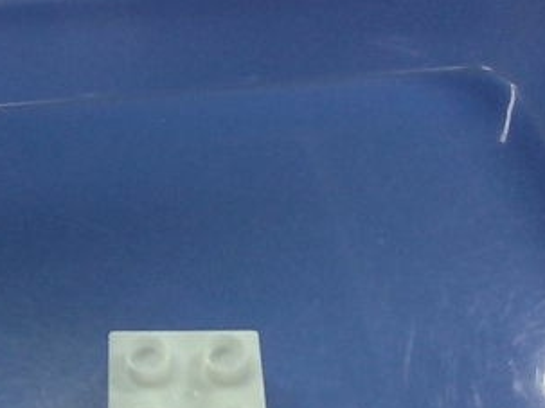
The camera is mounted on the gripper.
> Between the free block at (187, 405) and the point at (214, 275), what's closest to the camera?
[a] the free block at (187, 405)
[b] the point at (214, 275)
[a]
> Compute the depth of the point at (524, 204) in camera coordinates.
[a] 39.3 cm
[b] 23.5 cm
[b]
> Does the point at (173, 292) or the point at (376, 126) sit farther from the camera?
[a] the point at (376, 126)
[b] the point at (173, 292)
[a]
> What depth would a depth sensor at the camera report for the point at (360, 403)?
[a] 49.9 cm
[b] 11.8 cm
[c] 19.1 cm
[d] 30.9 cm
[c]
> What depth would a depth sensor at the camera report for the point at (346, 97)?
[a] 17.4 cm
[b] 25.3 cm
[b]
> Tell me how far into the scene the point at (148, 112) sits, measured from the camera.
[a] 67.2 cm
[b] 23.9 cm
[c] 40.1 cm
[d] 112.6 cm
[b]
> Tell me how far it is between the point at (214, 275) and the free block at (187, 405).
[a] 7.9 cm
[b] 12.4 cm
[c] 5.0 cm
[c]
